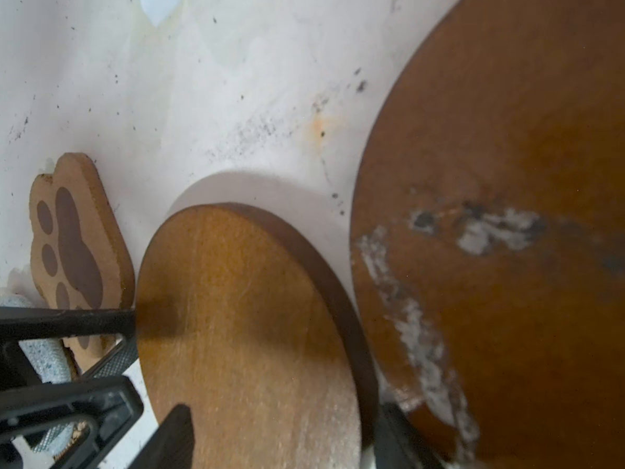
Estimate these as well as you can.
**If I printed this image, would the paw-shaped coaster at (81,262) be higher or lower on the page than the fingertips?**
The paw-shaped coaster at (81,262) is higher in the image.

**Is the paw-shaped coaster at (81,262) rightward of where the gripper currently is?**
No.

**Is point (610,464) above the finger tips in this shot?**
No.

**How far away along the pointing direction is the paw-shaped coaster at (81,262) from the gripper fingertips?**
Looks like 10.6 centimetres.

